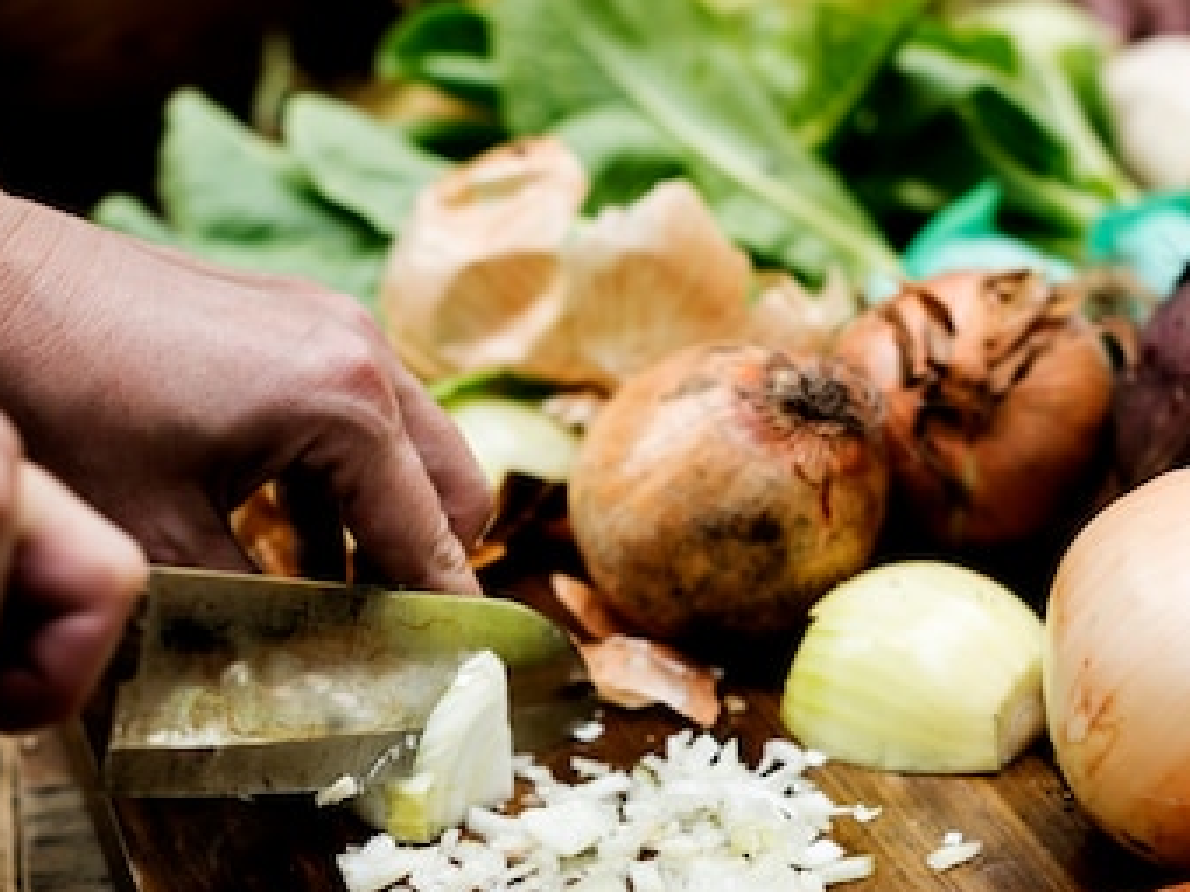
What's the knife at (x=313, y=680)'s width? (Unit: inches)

1.8 in

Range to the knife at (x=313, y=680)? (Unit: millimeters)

633 mm

